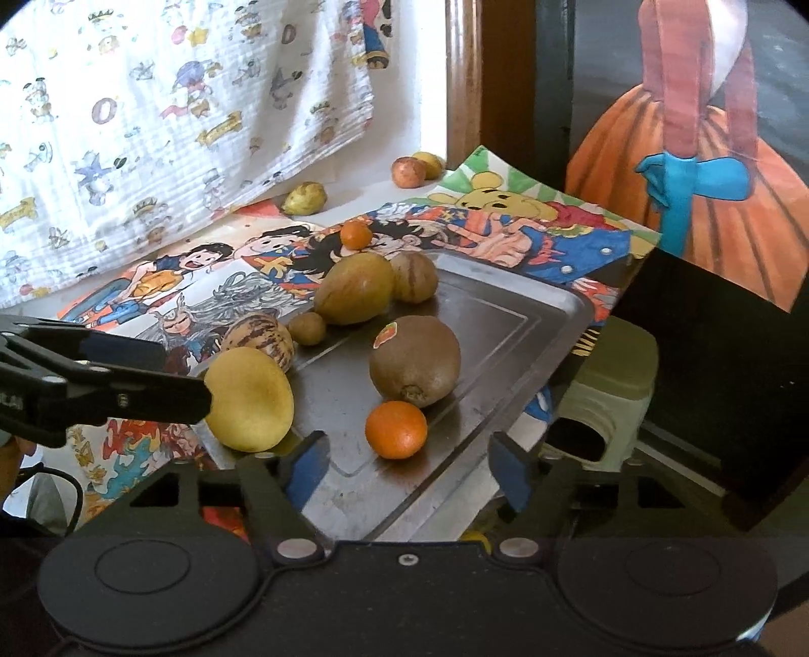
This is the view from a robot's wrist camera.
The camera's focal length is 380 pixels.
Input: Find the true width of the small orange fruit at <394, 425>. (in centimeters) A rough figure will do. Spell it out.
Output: Three centimetres.
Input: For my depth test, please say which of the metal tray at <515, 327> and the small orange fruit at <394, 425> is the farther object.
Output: The metal tray.
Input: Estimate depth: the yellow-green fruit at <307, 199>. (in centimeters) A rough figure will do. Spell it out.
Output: Fifty-two centimetres.
